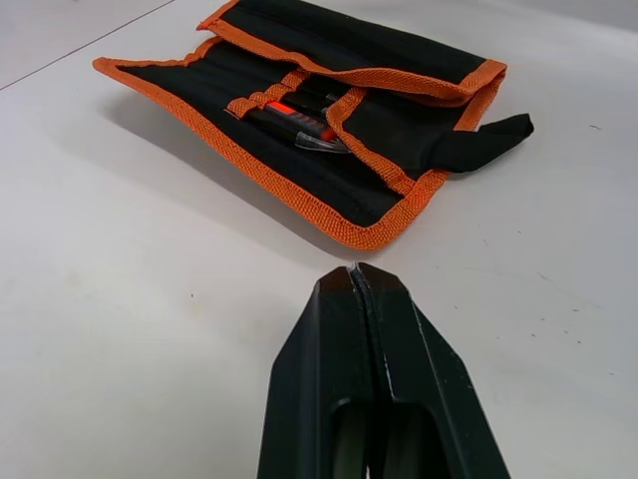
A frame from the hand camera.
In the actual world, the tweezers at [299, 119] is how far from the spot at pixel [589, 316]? around 15.0 cm
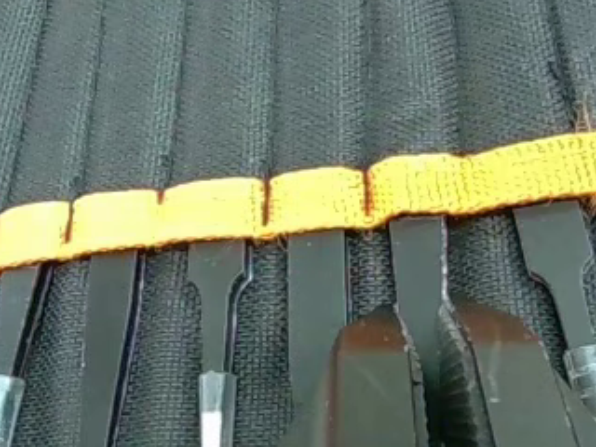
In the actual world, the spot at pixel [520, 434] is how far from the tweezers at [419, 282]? around 4.1 cm
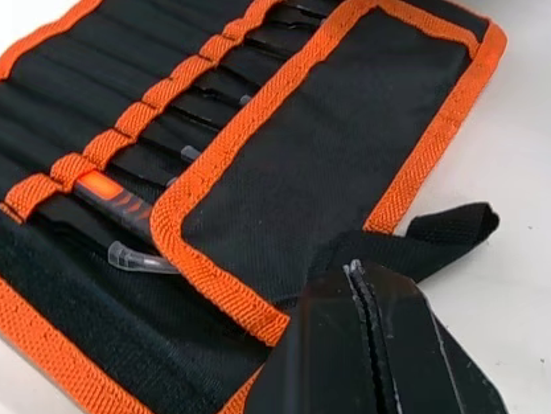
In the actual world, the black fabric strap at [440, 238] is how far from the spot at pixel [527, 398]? around 4.9 cm
